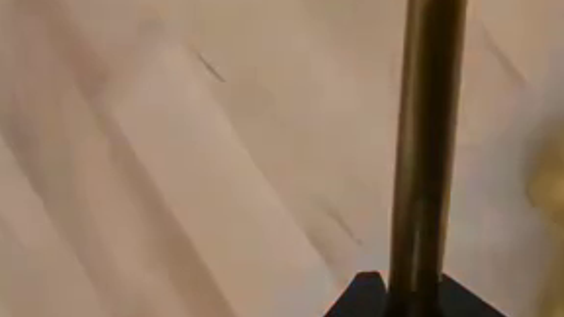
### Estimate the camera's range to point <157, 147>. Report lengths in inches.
Point <157, 147> sits about 10.3 in away.

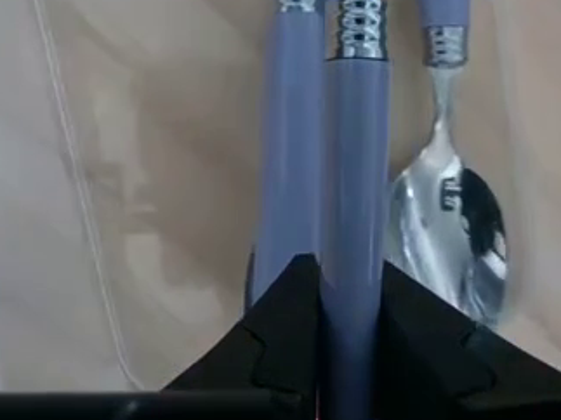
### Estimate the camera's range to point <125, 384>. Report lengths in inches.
Point <125, 384> sits about 6.2 in away.

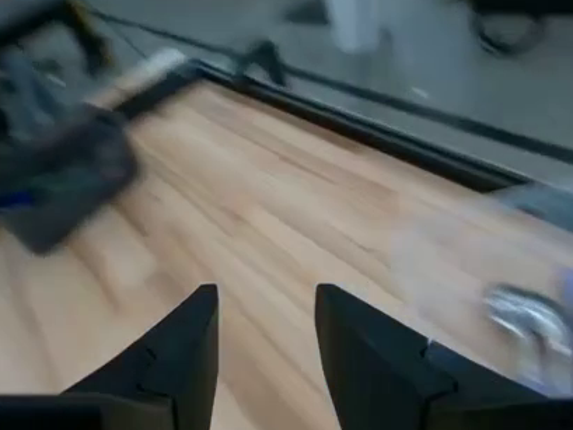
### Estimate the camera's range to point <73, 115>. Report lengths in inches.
Point <73, 115> sits about 23.1 in away.

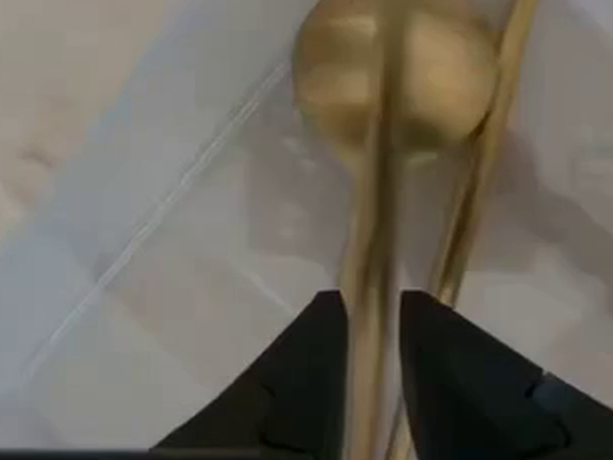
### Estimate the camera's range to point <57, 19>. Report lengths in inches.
Point <57, 19> sits about 5.9 in away.

